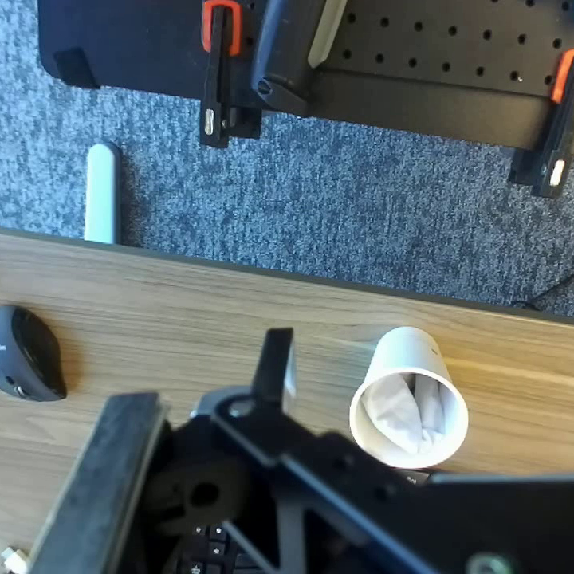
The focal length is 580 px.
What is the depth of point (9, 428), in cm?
62.8
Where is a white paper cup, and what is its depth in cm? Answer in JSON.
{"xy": [406, 353], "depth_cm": 46.8}
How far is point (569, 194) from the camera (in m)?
1.183
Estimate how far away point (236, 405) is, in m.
0.114
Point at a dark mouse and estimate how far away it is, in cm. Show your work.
Position in the image: (20, 349)
Edges: (13, 305), (27, 398)
Size in pixels = sqrt((27 - 13)**2 + (398 - 305)**2) = 94 px
Actual size ~ 9.1 cm
Depth = focal length * actual size / size in pixels = 580 * 9.1 / 94 = 56.1 cm
